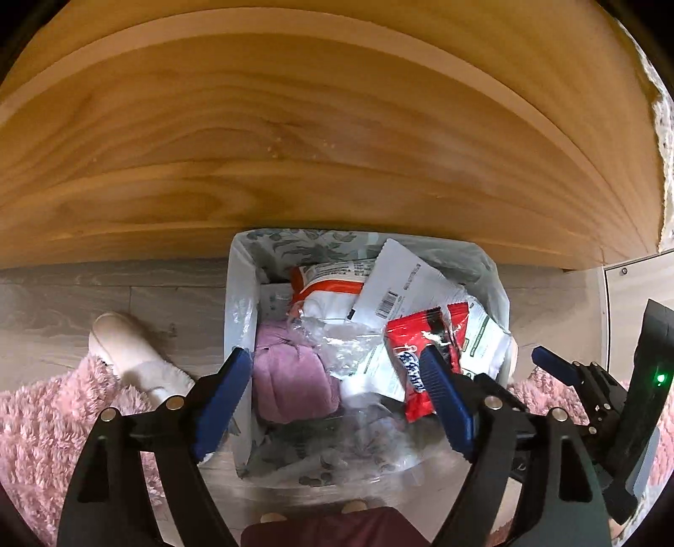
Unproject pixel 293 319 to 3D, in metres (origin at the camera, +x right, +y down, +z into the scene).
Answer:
(-0.037, 0.034, 0.236)

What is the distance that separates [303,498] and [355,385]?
28.3 cm

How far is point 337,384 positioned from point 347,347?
0.037 m

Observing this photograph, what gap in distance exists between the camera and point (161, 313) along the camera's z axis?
0.988 ft

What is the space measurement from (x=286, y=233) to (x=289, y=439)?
0.631 ft

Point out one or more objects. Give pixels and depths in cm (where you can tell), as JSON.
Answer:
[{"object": "wooden panel", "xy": [295, 126]}, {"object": "trash bin", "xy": [240, 295], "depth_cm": 21.6}, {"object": "grey floor", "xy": [105, 286]}, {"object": "white shoe", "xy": [126, 349]}, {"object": "mauve cloth", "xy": [290, 379], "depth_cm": 21.7}]

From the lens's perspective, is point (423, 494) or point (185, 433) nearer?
point (185, 433)

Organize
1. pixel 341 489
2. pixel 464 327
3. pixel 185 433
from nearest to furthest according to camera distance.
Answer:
pixel 185 433 < pixel 464 327 < pixel 341 489

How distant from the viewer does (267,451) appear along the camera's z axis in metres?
0.197

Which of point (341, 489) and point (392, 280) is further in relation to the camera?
point (341, 489)

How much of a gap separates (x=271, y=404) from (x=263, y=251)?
5.53 inches

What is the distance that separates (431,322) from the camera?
23.4cm

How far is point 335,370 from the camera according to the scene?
0.234 meters

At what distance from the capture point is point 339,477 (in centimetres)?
17.4

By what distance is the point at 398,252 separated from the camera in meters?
0.237

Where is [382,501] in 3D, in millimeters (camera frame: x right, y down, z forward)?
(92, 408, 346)

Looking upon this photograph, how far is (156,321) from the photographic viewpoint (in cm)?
29.7

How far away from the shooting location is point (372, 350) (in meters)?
0.246
